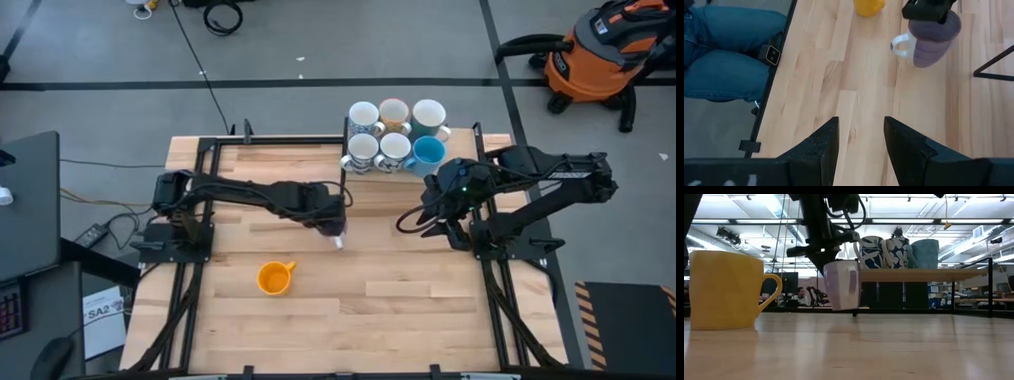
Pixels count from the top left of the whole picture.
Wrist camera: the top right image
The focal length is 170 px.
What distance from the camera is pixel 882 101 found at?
398 mm

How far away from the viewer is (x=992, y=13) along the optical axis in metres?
0.406

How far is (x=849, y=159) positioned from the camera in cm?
37.6

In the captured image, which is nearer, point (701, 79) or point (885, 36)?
point (885, 36)

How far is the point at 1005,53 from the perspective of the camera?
0.913 feet

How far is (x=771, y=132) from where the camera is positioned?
43.2 cm

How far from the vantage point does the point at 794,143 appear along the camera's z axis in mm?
413

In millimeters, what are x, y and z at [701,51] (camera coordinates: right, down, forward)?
(-589, -172, 667)

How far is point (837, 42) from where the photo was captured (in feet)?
1.545

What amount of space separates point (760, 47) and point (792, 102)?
436 millimetres

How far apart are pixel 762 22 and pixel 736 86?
29.4cm

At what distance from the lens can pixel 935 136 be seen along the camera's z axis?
1.164 ft

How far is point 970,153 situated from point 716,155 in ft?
5.509

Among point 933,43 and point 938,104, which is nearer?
point 933,43

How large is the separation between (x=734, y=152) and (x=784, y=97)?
1.206 meters

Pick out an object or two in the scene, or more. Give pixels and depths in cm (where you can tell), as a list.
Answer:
- white handle (901, 46)
- purple mug (931, 42): 28.4 cm

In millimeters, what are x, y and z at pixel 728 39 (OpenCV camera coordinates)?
(-502, -229, 701)

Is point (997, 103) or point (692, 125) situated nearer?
point (997, 103)
